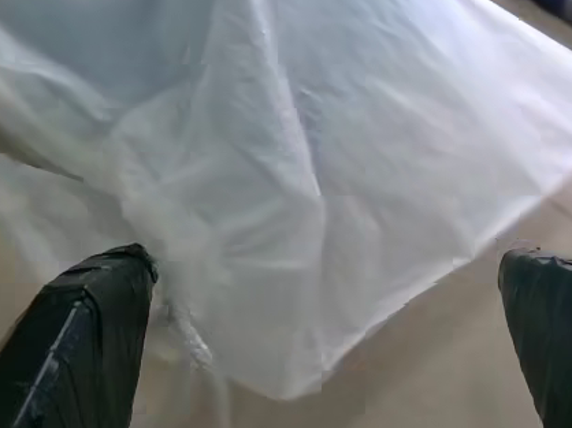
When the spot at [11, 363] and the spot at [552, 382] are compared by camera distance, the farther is the spot at [552, 382].
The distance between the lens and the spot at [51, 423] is 5.8 centimetres.
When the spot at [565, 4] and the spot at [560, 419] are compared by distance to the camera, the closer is the spot at [560, 419].
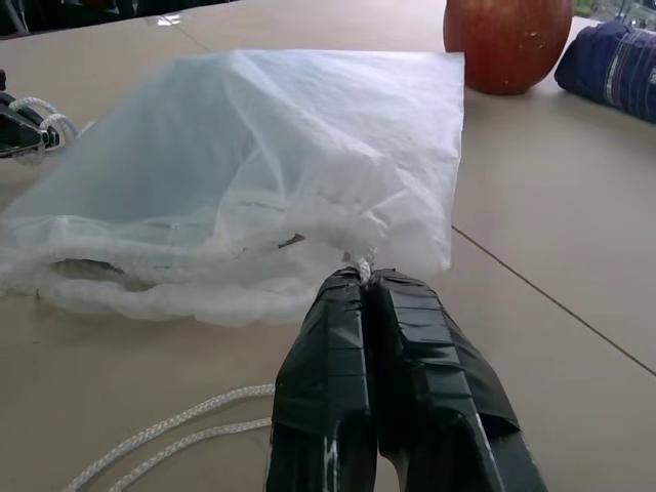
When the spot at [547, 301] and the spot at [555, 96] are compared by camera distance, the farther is the spot at [555, 96].
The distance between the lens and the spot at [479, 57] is 28.1 centimetres.
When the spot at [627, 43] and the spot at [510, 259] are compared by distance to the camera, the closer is the spot at [510, 259].
